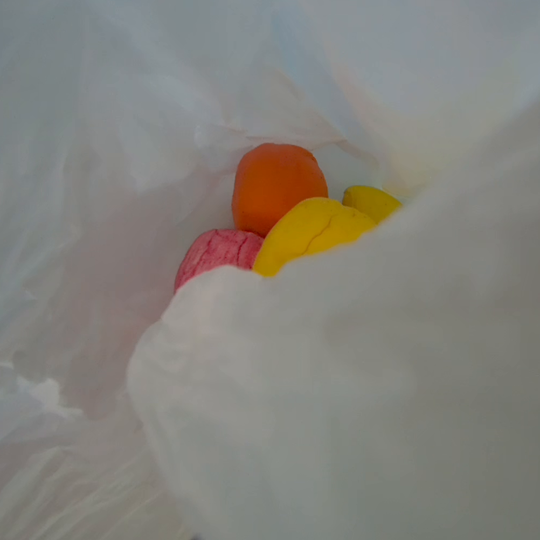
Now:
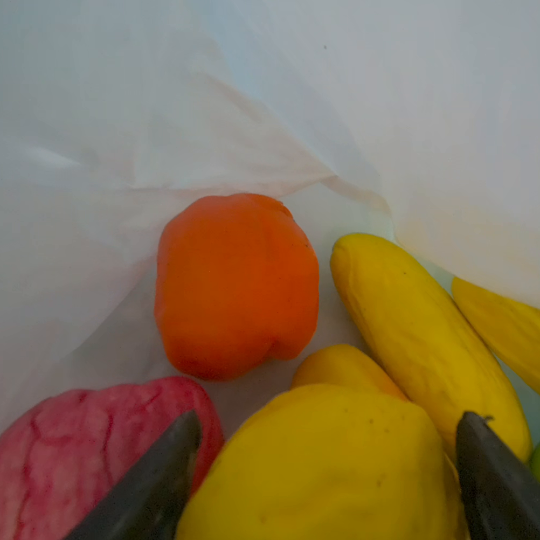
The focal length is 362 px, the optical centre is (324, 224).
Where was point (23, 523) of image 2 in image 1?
moved
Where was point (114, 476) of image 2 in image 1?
moved
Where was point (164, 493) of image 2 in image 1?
on the gripper
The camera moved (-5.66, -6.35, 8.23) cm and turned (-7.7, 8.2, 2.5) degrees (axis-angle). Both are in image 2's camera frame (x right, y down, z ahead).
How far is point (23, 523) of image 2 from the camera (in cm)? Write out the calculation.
Same point in image 1: it moved, so can't triangulate
Depth: about 8.7 cm
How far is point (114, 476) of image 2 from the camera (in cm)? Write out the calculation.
Same point in image 1: it moved, so can't triangulate
Depth: about 9.5 cm
